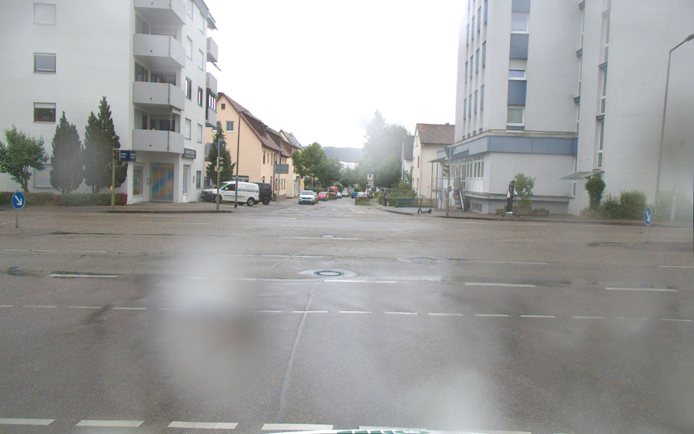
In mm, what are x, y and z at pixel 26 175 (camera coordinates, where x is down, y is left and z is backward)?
(-1978, 17946, -32064)

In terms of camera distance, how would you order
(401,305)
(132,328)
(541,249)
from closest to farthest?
1. (132,328)
2. (401,305)
3. (541,249)

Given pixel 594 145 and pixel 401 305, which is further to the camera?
pixel 594 145

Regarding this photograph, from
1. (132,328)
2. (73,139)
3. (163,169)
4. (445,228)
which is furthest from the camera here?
(163,169)

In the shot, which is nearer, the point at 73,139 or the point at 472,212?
the point at 73,139

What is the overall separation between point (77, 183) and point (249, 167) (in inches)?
1348

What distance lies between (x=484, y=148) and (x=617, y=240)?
57.7ft

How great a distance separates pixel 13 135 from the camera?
32285 millimetres

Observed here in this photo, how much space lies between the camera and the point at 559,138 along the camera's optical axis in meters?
37.0

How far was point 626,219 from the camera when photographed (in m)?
29.9

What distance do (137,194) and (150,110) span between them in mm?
5386

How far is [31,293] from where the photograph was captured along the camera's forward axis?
1043 centimetres

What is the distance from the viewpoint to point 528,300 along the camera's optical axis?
10.4 m

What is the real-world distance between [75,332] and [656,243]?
1829 cm

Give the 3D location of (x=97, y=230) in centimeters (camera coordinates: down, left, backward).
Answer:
(62, 946, -2163)

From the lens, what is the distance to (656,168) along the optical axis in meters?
31.9

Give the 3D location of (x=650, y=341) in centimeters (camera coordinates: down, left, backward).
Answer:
(152, -370, -724)

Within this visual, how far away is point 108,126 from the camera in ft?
109

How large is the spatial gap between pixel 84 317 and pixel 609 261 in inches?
522

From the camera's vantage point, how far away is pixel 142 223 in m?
24.4

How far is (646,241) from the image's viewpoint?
2010 cm

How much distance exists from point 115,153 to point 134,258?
1749cm

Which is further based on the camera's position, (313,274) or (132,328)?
(313,274)
